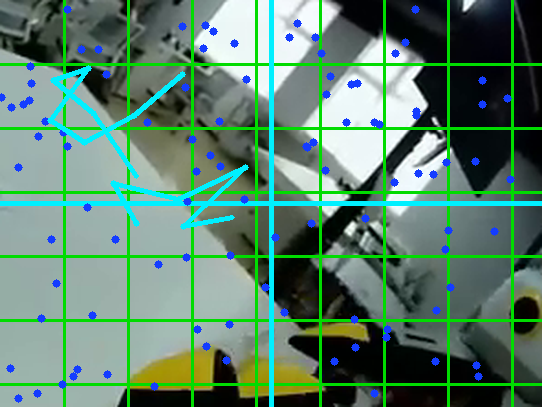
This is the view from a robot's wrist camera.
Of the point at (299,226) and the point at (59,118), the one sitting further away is the point at (299,226).
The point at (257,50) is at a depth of 5.18 meters.
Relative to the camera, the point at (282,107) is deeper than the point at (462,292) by 0.96 meters.
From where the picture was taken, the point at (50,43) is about 2.71 meters away.
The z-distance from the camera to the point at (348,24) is 4.82 meters.
